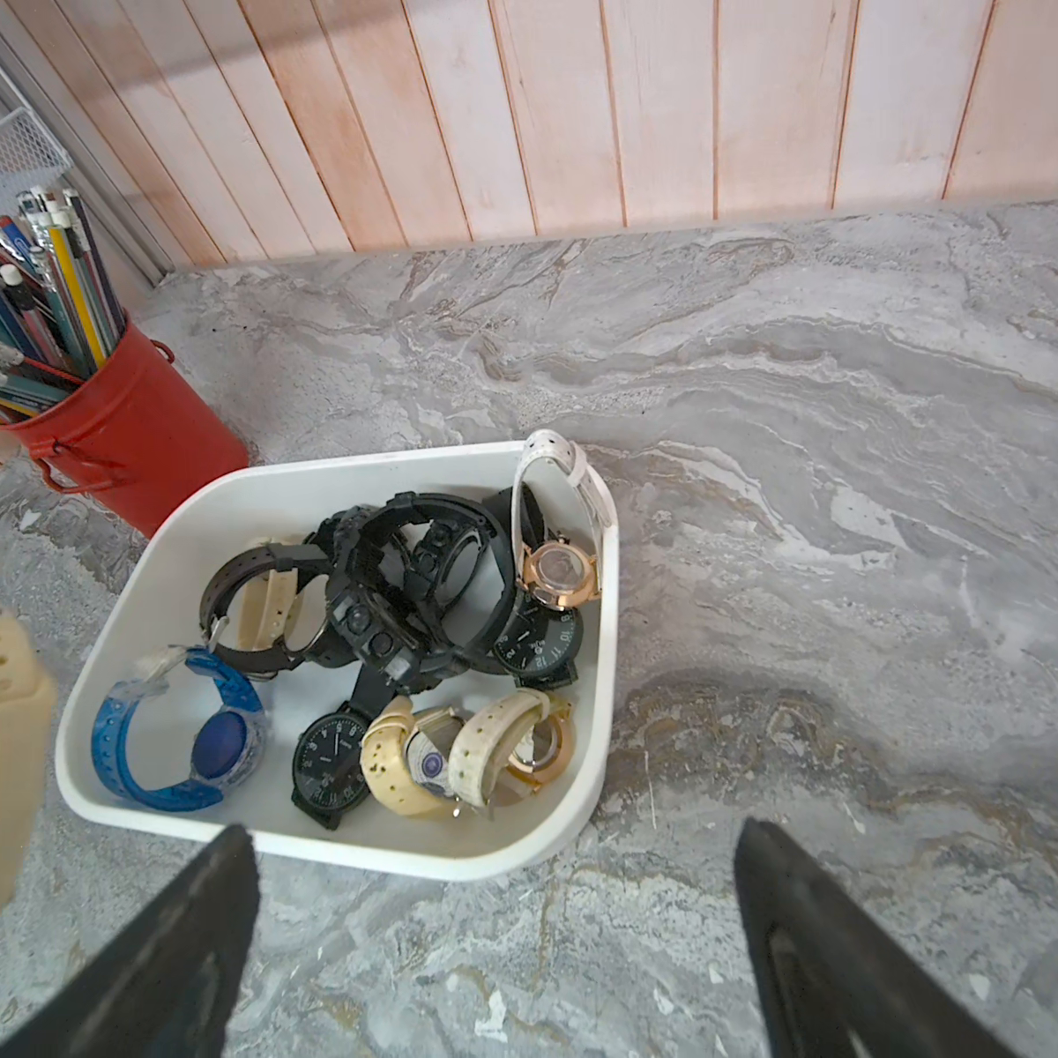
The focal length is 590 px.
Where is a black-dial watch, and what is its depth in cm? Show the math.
Position in the image: (540, 641)
Edges: (502, 632), (575, 657)
Size in the image = √((575 − 502)² + (657 − 632)²) = 77 px
Actual size ≈ 3.2 cm
Depth = focal length × actual size / size in the image = 590 × 3.2 / 77 = 24.5 cm
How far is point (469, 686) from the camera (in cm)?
28.8
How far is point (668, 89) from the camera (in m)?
0.390
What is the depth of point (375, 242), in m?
0.571
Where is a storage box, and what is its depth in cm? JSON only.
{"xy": [264, 501], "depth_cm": 33.0}
